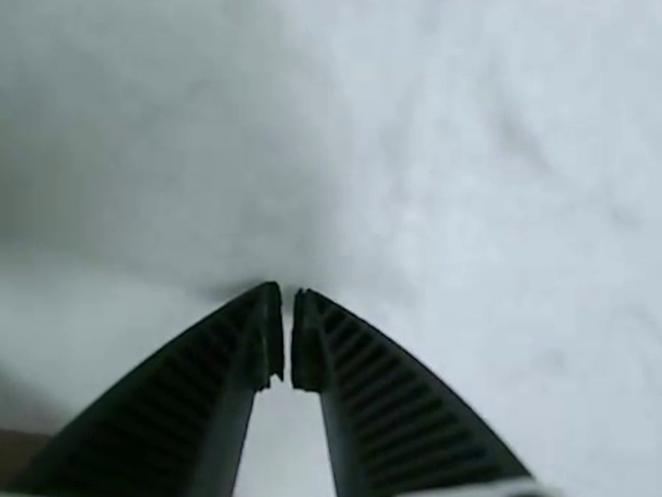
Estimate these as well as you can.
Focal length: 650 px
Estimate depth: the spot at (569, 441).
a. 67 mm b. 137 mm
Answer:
b.
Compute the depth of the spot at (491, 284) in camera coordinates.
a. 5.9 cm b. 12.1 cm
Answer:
b.
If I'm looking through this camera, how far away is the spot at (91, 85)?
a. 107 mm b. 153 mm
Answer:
a.
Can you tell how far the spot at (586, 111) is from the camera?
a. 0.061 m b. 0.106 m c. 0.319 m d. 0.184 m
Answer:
b.
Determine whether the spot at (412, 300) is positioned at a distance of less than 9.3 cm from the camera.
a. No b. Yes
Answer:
a.
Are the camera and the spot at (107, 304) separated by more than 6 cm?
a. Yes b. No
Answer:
a.
